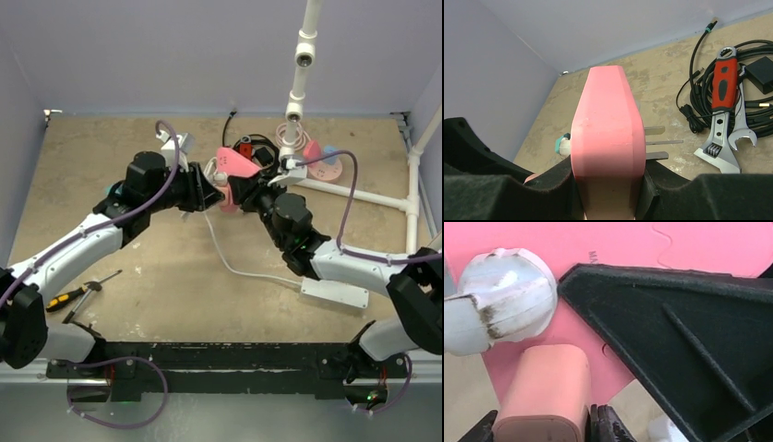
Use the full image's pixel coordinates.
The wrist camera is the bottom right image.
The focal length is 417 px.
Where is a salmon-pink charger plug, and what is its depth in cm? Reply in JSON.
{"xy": [546, 390], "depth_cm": 12.8}
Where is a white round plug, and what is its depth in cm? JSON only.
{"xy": [506, 298], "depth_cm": 13.0}
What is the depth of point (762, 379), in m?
0.144
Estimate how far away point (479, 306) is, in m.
0.126
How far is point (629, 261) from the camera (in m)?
0.141
